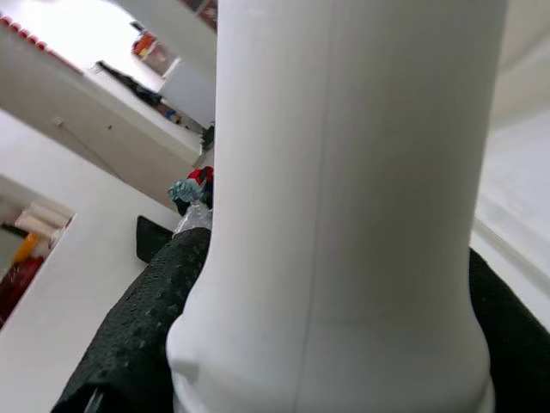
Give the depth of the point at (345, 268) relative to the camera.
The point at (345, 268) is at a depth of 6.3 centimeters.

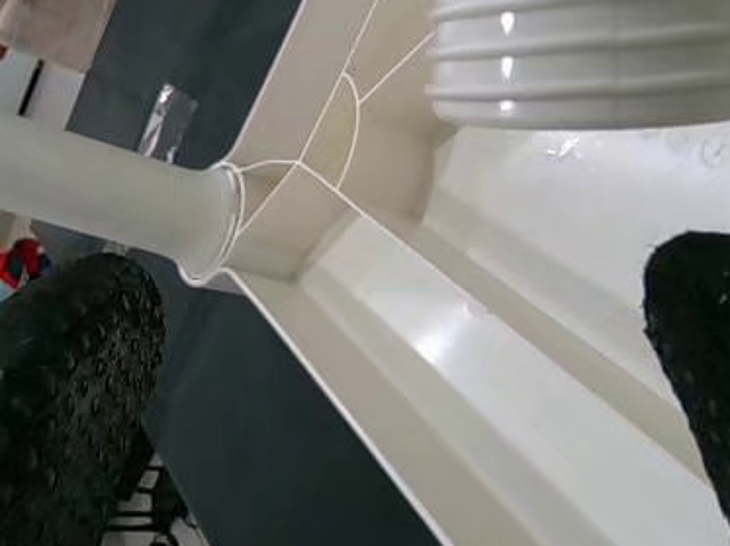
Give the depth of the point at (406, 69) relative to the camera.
The point at (406, 69) is at a depth of 25.8 centimeters.

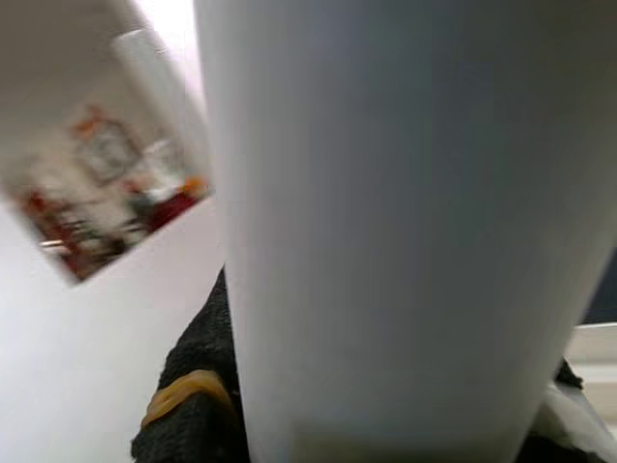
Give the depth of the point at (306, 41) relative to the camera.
The point at (306, 41) is at a depth of 4.3 centimeters.

